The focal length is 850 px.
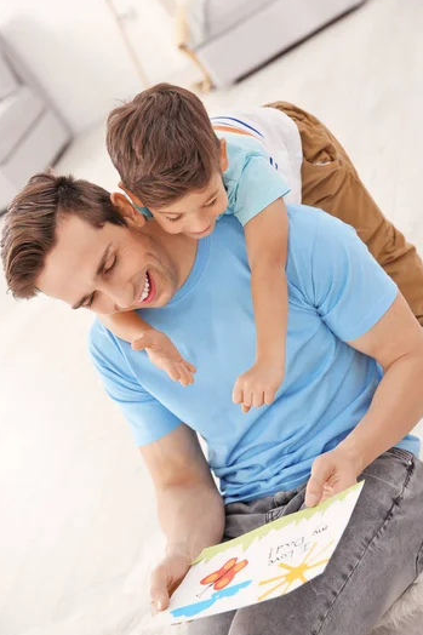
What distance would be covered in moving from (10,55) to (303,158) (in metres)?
4.46

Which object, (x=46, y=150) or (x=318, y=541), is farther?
(x=46, y=150)

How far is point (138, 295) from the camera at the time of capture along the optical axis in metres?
1.22

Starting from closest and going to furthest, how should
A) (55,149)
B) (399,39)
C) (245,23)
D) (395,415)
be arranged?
1. (395,415)
2. (399,39)
3. (245,23)
4. (55,149)

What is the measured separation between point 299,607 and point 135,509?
99 centimetres

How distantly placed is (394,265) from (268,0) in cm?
323

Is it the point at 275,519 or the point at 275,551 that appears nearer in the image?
the point at 275,551

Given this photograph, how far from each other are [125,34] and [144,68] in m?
0.26

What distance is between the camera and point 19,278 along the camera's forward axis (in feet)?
3.91

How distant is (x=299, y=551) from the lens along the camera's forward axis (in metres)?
1.03

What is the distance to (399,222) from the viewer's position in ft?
8.04

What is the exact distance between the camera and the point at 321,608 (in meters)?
1.14

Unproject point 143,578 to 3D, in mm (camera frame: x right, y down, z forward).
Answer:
(-144, 555, 1802)

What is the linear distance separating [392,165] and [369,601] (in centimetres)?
189

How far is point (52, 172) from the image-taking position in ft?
4.10

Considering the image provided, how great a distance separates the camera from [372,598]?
3.92 ft

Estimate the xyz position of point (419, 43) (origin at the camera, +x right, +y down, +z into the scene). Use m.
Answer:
(0.88, -1.16, 3.61)

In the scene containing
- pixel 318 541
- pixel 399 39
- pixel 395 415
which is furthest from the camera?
pixel 399 39

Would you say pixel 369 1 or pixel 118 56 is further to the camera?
pixel 118 56

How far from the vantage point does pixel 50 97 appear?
5843 millimetres

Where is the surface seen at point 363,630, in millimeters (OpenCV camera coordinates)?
(218, 451, 1217)

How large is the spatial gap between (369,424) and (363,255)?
242 mm

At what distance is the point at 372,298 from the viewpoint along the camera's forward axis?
3.96 feet
